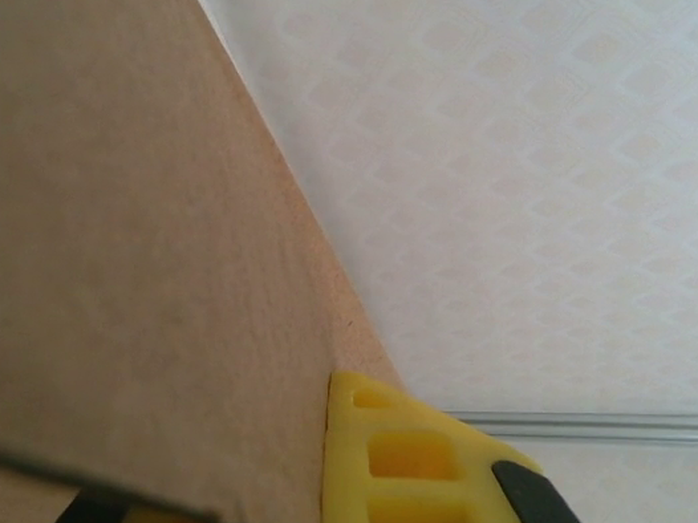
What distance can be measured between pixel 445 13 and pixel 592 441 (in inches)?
27.46

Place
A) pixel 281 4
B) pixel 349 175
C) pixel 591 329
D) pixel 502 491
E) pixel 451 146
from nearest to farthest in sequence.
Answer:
pixel 502 491
pixel 281 4
pixel 451 146
pixel 349 175
pixel 591 329

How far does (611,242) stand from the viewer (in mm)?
531

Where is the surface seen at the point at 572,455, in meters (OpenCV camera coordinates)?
(0.339, 0.294, 0.817)

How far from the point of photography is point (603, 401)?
0.787 metres

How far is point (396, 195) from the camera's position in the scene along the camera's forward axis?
526 mm

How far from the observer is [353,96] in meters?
0.444

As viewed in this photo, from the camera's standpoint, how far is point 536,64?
39.7cm

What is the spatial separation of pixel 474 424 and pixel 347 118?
0.603m

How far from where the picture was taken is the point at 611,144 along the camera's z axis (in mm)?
442

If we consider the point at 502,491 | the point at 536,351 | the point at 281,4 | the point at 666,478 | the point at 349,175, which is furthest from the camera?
the point at 666,478

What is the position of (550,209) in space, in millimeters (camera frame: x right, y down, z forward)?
(193, -51, 509)

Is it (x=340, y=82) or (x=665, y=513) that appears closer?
(x=340, y=82)

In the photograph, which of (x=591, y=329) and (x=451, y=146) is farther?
(x=591, y=329)

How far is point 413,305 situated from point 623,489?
0.419 metres

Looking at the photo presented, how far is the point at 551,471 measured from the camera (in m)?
0.811

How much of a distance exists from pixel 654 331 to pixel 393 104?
43.2 cm

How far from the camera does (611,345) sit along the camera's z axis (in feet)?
2.201

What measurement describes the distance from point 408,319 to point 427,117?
0.318 m

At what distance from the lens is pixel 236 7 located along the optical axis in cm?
39.4

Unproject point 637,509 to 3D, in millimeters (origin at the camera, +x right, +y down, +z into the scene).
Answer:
(398, 341, 750)

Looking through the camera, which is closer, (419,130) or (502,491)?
(502,491)

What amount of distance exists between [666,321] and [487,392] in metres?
0.284
